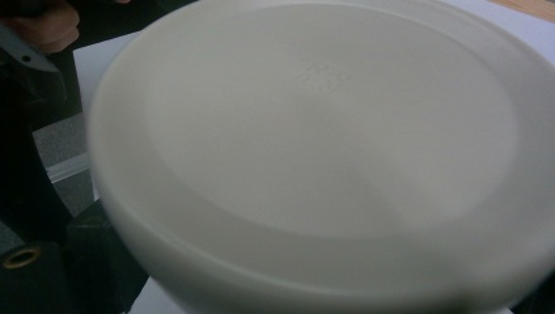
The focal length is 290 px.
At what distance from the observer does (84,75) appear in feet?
1.10

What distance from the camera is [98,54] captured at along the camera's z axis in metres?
0.36

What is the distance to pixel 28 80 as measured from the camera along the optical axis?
0.12 metres
